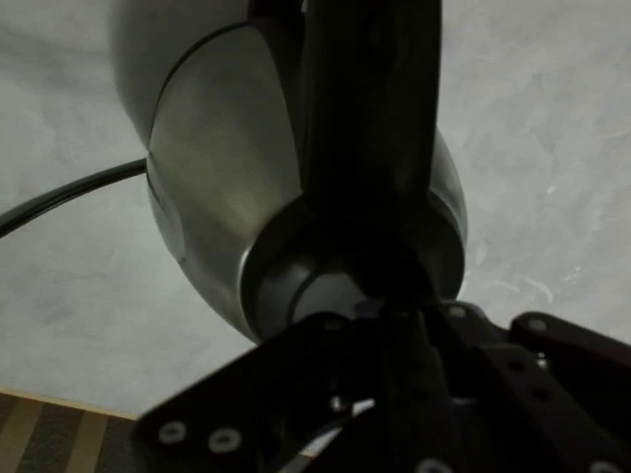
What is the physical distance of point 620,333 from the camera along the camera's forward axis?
0.58m

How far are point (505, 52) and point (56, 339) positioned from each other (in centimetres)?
43.5

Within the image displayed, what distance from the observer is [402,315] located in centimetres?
12.5

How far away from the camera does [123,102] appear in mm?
336

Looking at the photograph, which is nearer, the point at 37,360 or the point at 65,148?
the point at 65,148

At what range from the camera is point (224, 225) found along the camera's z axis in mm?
172

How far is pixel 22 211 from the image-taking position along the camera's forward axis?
1.154 ft

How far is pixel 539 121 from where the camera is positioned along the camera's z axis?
422 millimetres

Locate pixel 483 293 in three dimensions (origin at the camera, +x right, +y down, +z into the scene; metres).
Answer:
(0.174, 0.060, 0.499)

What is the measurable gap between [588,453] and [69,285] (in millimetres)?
392

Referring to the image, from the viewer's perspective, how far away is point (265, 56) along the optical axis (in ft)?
0.69

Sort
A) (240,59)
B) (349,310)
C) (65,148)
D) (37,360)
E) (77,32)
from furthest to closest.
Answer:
(37,360) → (65,148) → (77,32) → (240,59) → (349,310)

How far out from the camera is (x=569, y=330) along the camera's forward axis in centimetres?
11.9

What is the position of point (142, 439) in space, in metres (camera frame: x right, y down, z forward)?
(-0.029, 0.034, 0.081)

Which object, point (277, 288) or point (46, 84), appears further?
point (46, 84)

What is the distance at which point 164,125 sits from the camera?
235 mm

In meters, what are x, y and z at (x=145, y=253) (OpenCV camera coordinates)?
(-0.137, 0.014, 0.388)

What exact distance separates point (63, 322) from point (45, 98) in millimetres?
180

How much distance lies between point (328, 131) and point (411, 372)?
79mm

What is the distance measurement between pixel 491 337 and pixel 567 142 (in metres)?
0.39

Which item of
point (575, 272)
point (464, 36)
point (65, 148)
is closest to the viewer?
point (65, 148)

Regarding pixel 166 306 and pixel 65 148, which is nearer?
pixel 65 148

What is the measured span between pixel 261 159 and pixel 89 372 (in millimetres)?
342
